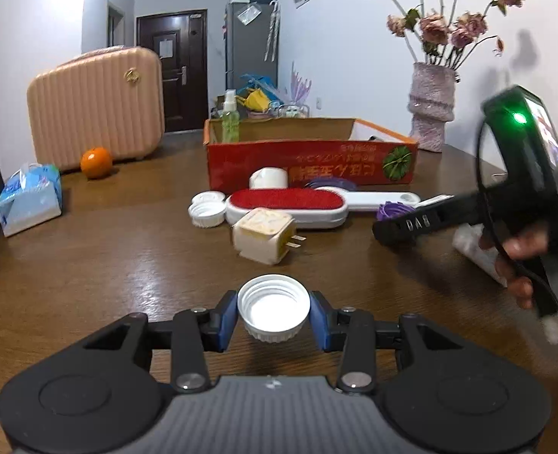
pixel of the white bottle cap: (273, 307)
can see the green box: false
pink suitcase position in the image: (97, 107)
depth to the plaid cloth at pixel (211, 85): not found
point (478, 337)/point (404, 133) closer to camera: point (478, 337)
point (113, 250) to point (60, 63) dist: 2.842 m
